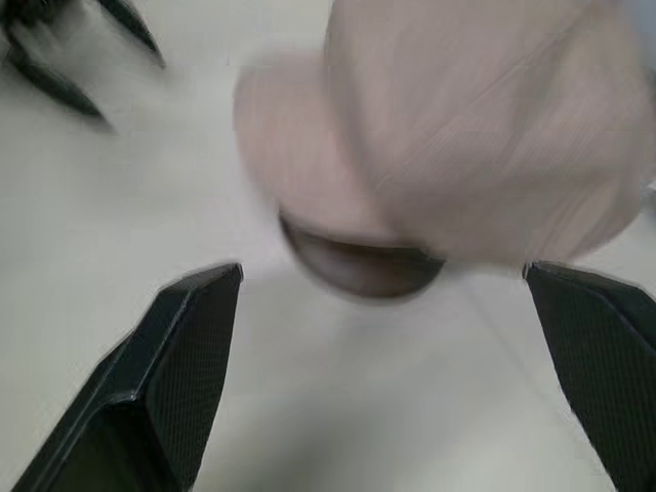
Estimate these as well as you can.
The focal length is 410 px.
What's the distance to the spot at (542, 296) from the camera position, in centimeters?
9.5 cm

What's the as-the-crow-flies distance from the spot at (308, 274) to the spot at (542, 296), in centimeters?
23.1 cm

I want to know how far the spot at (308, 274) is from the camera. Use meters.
0.317 m

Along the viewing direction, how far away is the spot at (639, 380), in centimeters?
6.4 cm

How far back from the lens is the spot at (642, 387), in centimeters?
6.4 cm

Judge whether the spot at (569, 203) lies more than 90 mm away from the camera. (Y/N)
Y

